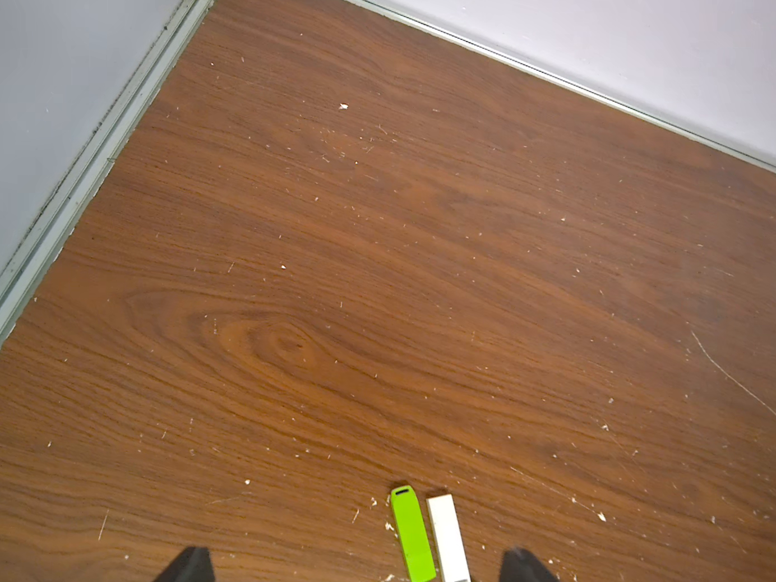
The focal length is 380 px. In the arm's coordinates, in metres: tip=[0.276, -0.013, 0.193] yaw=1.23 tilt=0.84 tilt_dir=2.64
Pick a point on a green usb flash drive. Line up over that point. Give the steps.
Green usb flash drive: pixel (405, 499)
Where the gripper would land: (312, 505)
Error right in the picture ≈ 0.064 m
Error up in the picture ≈ 0.003 m
Picture right, in the arm's axes = (cos(yaw), sin(yaw)) = (cos(1.23), sin(1.23)) = (0.334, 0.942)
Picture up, in the arm's axes = (-sin(yaw), cos(yaw)) = (-0.942, 0.334)
Move = error right × picture right + error up × picture up = 0.064 × (0.334, 0.942) + 0.003 × (-0.942, 0.334) = (0.019, 0.061) m
Target = tip + move = (0.276, -0.013) + (0.019, 0.061) = (0.295, 0.048) m
Length of the move = √(0.019² + 0.061²) = 0.064 m
Lined up before moving (within 0.02 m)? 0.064 ≥ 0.02, so no
